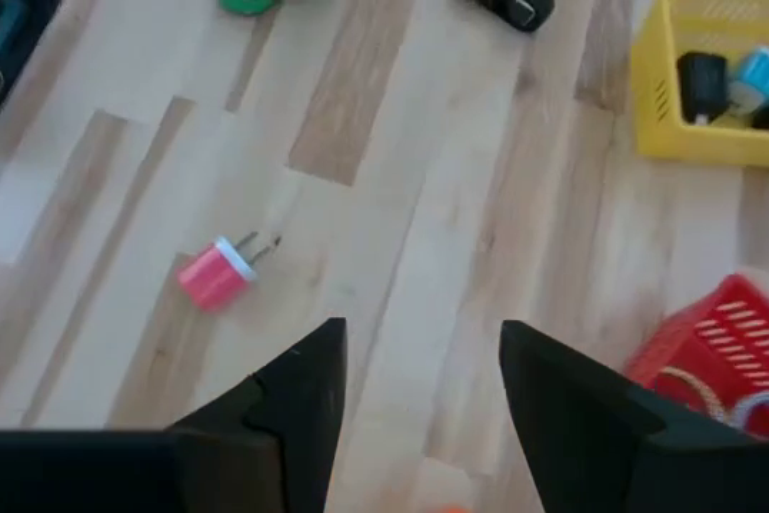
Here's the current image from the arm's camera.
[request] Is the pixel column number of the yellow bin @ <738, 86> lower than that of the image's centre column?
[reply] No.
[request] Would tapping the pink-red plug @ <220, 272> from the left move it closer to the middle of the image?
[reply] Yes.
